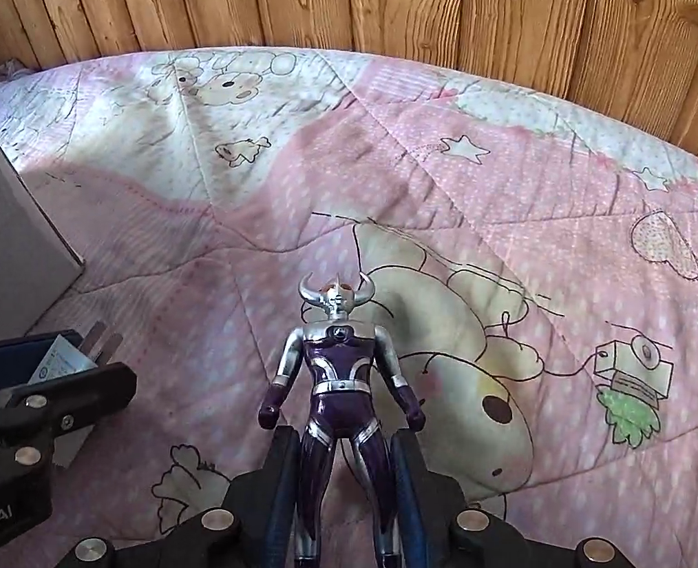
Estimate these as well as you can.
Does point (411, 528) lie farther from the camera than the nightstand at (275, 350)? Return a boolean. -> I can't tell, because I don't see any nightstand.
